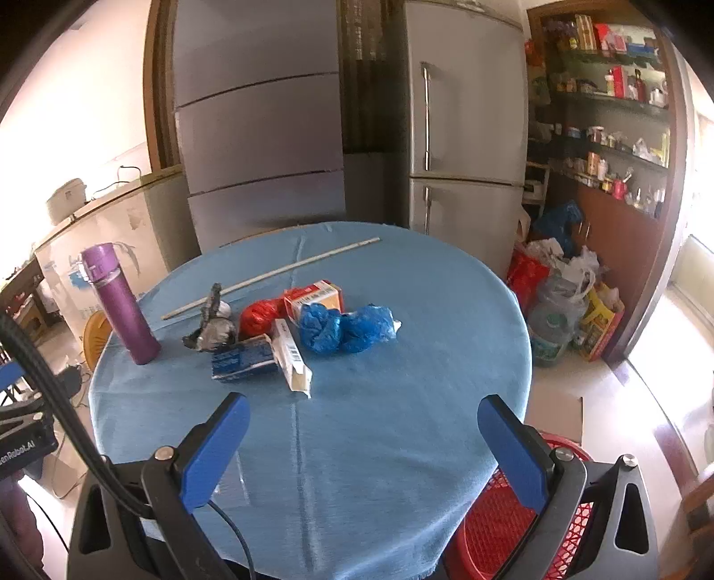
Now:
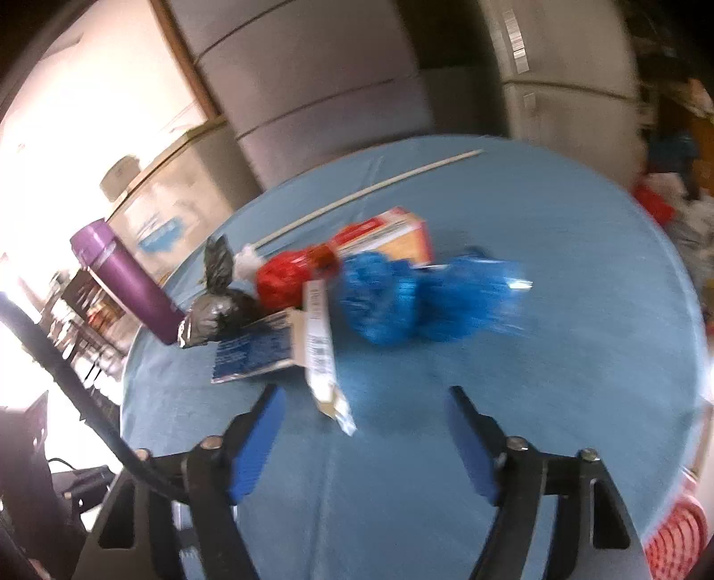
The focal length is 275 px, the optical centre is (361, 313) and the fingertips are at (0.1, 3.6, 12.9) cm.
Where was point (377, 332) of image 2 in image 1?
[321, 345]
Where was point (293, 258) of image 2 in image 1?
[268, 304]
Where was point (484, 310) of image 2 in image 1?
[378, 334]
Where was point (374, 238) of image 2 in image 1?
[315, 296]
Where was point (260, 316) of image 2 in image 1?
[241, 340]
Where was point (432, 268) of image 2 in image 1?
[347, 314]
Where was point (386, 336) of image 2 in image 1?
[326, 347]
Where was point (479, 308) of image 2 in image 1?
[375, 333]
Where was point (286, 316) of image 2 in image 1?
[264, 338]
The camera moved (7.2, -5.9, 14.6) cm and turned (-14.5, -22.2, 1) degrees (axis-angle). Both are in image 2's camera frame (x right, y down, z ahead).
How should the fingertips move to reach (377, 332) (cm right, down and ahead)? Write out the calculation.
Same point in image 1: (321, 345)
Lens distortion: small
Without the rotation = (321, 345) rotated by (14.5, 22.2, -1) degrees = (430, 274)
Shift in y = 274 - 332 = -58 px
Pixels from centre = 274 - 313 = -39 px
Depth = (focal length · move down - pixels from centre · move ahead) / shift = (275 · (-5.9) - (-39) · 14.6) / (-58) = (-1622.5 - (-569.4)) / (-58) = -1053.1 / (-58) = 18.2 cm
Right of the camera = (x - centre x) · depth / focal length = (377 - 361) · 18.2 / 275 = 1.1 cm
Down from the camera = (y - centre y) · depth / focal length = (332 - 313) · 18.2 / 275 = 1.3 cm
Offset = (right, down, depth) - fingertips = (1.1, 1.3, 18.2) - (0.1, 3.6, 12.9) = (1.0, -2.3, 5.3) cm
If I closed now, would that point be between the fingertips? no
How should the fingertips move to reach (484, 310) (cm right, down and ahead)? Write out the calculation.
Same point in image 1: (378, 334)
Lens distortion: small
Without the rotation = (378, 334) rotated by (14.5, 22.2, -1) degrees = (495, 260)
Shift in y = 260 - 310 = -50 px
Pixels from centre = 260 - 313 = -53 px
Depth = (focal length · move down - pixels from centre · move ahead) / shift = (275 · (-5.9) - (-53) · 14.6) / (-50) = (-1622.5 - (-773.8)) / (-50) = -848.7 / (-50) = 17.0 cm
Right of the camera ≈ 8.2 cm
Down from the camera ≈ -0.2 cm
Offset = (right, down, depth) - fingertips = (8.2, -0.2, 17.0) - (0.1, 3.6, 12.9) = (8.1, -3.8, 4.1) cm
If I closed now, would that point be between the fingertips? no
